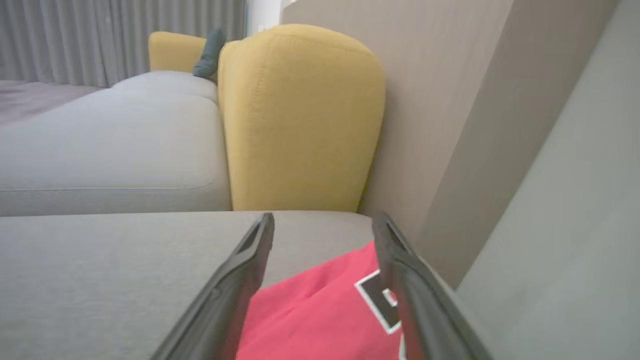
> How far is the plump yellow backrest at (x=300, y=120) from me, looking through this camera?
A: 254 mm
B: 461 mm
C: 836 mm
D: 1517 mm
B
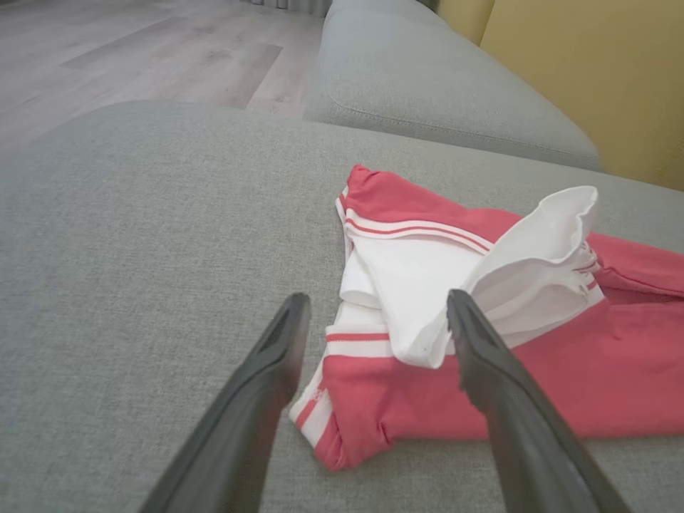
> How far is the garment at (x=561, y=371) from me, looking through this camera?
A: 308 mm
B: 168 mm
B
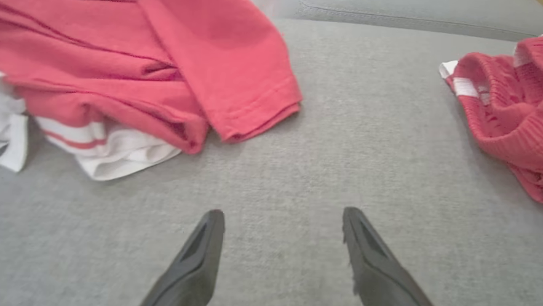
> How far is the spot at (x=174, y=200) from me, looking through this camera?
A: 161 mm
B: 266 mm
C: 97 mm
D: 59 mm
A
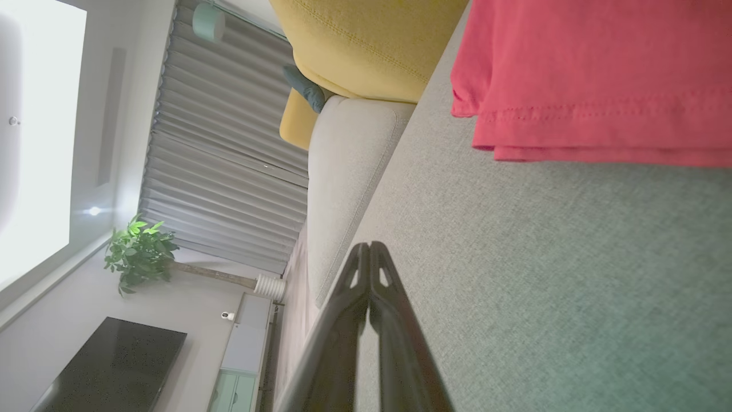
> How far is the garment at (x=600, y=75) from me, looking through this camera?
A: 199 mm
B: 281 mm
C: 101 mm
D: 142 mm
C
